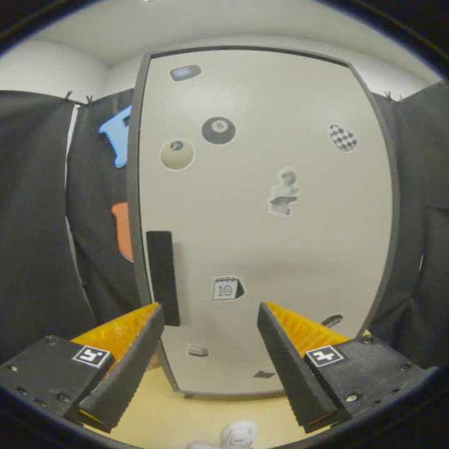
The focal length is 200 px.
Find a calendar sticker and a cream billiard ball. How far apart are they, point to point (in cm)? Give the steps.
Calendar sticker: pixel (227, 288), depth ≈ 26.6 cm
Cream billiard ball: pixel (177, 153), depth ≈ 24.1 cm
Offset in the image plane ≈ 21.2 cm
Depth offset = 26.6 - 24.1 = 2.5 cm
Total distance = √(offset in the image plane² + depth offset²) = √(21.2² + 2.5²) = 21.3 cm
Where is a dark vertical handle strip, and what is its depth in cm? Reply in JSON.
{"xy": [163, 278], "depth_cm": 26.3}
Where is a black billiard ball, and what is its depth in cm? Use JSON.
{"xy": [217, 131], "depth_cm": 22.7}
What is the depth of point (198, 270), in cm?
26.7
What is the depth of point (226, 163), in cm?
23.4
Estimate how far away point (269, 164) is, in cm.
22.6
